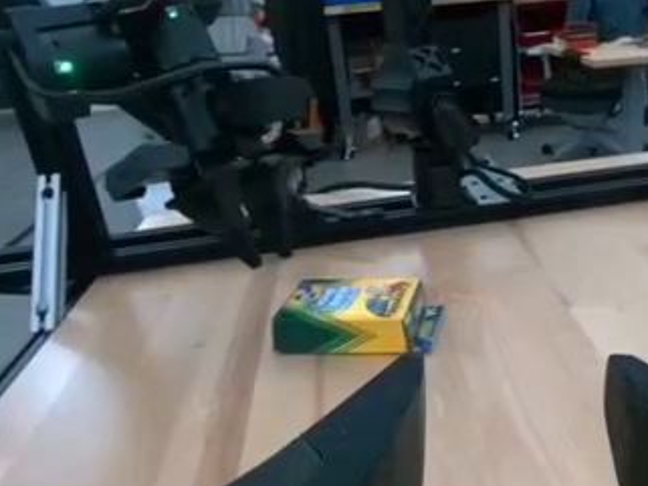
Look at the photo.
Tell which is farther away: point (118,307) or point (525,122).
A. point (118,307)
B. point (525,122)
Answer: B
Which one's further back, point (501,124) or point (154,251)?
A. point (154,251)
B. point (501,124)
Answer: B
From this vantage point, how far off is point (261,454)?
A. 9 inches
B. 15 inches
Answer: B
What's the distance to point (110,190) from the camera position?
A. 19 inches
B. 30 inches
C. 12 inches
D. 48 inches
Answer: A
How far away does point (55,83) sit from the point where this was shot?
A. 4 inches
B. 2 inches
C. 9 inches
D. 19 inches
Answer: D
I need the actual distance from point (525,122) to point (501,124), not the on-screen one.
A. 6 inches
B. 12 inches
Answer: A
